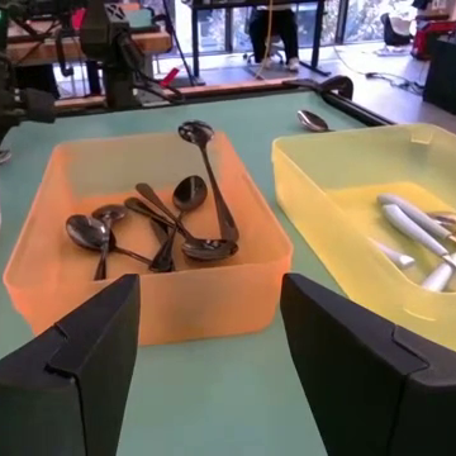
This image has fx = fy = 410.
Is the dark metal spoons seen at (157, 228) sitting left or right of the fingertips?
Answer: Left, that's it.
gripper pushed 130 mm where it points... still short of the dark metal spoons seen at (157, 228)? Return a boolean.
Answer: True
